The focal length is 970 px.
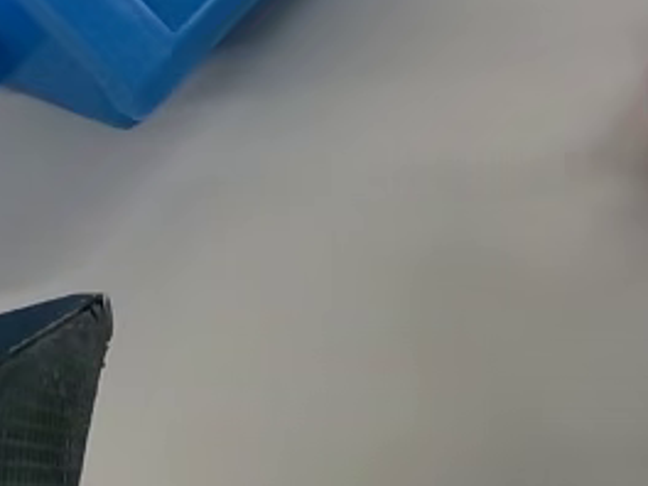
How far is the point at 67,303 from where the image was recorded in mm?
94

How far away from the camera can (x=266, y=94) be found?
0.212 meters

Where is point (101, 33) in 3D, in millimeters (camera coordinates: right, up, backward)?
(-39, 37, -174)

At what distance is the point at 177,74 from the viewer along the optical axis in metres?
0.183

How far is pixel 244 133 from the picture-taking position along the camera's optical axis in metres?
0.206

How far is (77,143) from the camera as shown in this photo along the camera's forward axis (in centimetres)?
21.6

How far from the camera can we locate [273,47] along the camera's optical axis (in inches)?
8.74

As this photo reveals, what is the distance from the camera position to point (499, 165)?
185 mm

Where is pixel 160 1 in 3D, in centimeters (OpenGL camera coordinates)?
(-3.0, 4.4, -18.1)

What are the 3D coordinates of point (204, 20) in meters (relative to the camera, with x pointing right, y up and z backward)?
(-0.022, 0.042, -0.186)

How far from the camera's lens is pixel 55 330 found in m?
0.087

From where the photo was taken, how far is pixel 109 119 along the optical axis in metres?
0.212

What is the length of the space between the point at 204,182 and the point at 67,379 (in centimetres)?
11.3
